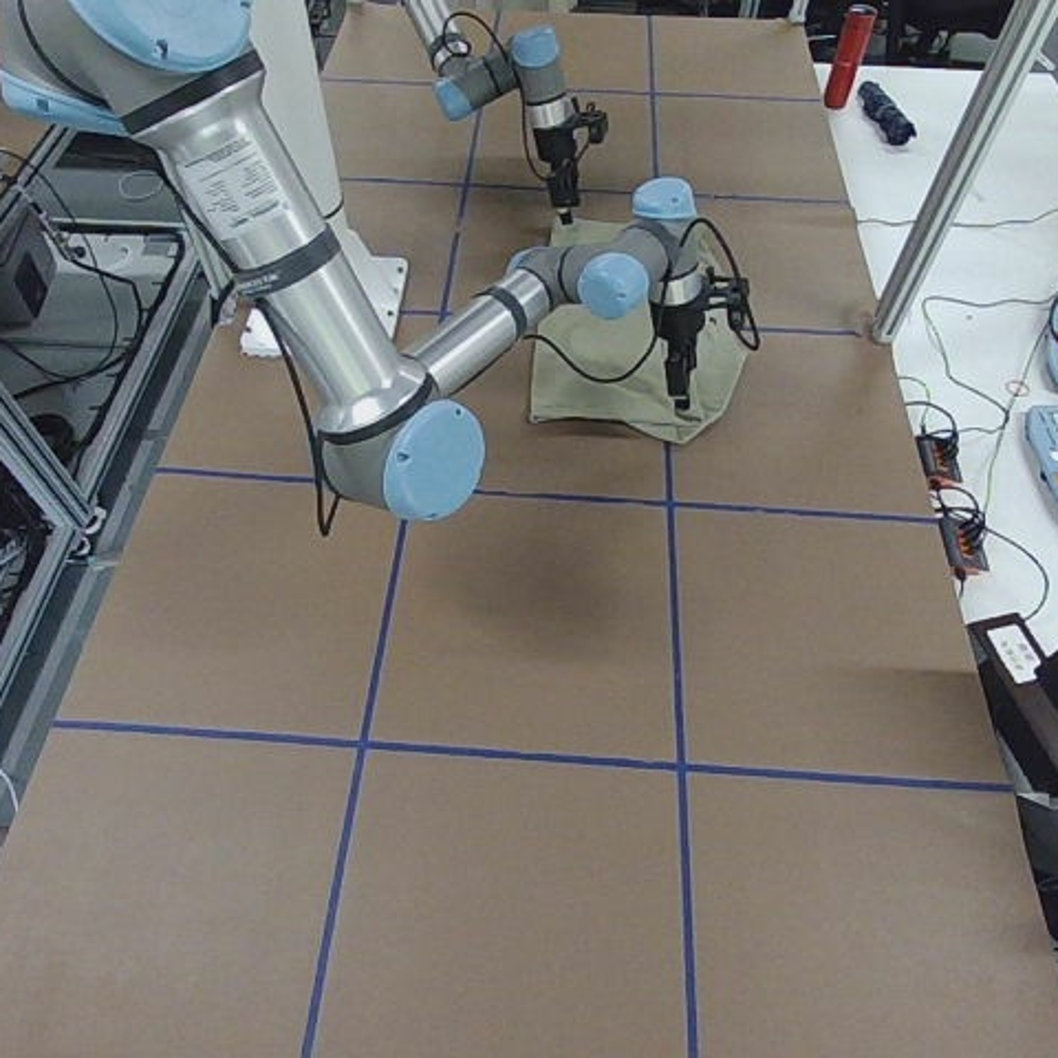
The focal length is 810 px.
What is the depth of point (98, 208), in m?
3.082
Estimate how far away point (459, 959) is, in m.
0.890
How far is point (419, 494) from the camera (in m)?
0.754
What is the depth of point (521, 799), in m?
0.986
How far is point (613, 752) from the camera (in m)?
1.016
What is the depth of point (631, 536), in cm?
120.7
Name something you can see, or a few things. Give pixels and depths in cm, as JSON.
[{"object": "dark blue folded cloth", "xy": [887, 113], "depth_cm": 202.6}, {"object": "red cylinder bottle", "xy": [856, 36], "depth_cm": 195.2}, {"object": "aluminium frame post", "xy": [1026, 38], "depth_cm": 101.7}]
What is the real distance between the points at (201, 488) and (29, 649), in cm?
101.8
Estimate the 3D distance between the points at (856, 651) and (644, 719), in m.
0.309
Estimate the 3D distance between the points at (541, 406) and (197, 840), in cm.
79.1
